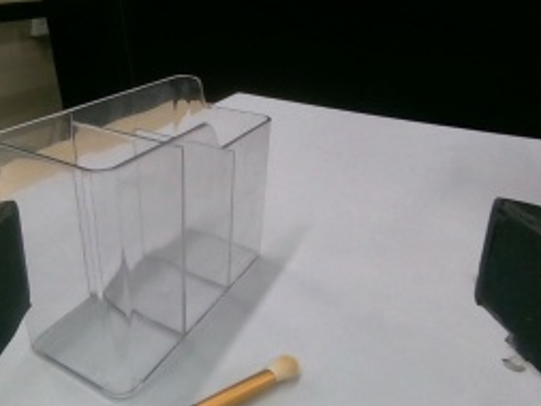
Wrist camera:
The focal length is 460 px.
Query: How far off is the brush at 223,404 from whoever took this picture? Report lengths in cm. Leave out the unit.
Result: 18.0
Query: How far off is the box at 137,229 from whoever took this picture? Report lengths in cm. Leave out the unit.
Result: 15.6
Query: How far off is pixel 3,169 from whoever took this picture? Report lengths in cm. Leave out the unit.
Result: 15.0
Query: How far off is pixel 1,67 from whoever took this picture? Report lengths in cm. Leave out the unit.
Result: 144.7
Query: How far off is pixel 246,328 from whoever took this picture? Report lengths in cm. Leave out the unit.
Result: 22.6
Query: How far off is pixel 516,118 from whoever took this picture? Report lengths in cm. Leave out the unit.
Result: 109.0
